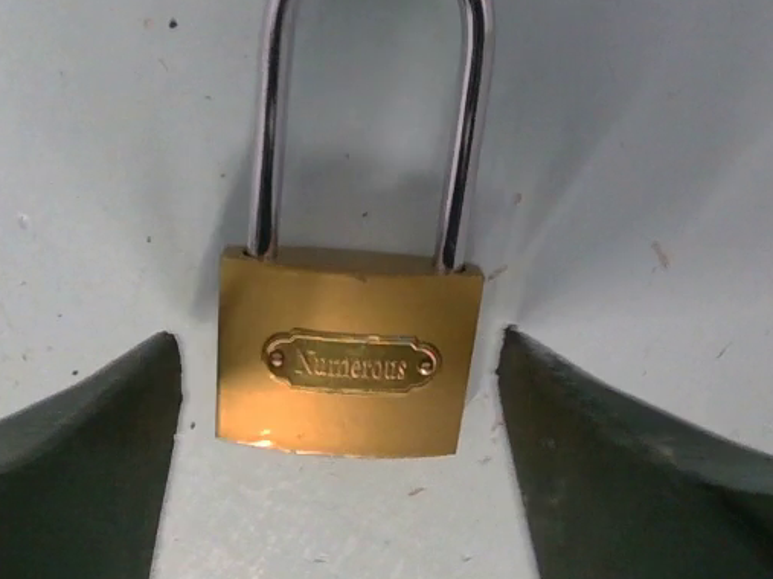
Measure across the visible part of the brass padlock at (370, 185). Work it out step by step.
Physical size ≈ 4.6 cm
Opposite edges: (256, 179), (466, 191)
Size in pixels = √((466 - 256)² + (191 - 179)²) = 210 px
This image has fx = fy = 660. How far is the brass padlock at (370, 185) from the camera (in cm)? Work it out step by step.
Distance = focal length · physical size / size in pixels = 660 · 4.6 / 210 = 14.5 cm
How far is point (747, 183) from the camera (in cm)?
14.4
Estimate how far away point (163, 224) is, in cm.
15.0
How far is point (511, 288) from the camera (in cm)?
15.3
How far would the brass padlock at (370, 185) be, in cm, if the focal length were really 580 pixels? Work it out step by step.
Distance = focal length · physical size / size in pixels = 580 · 4.6 / 210 = 12.7 cm
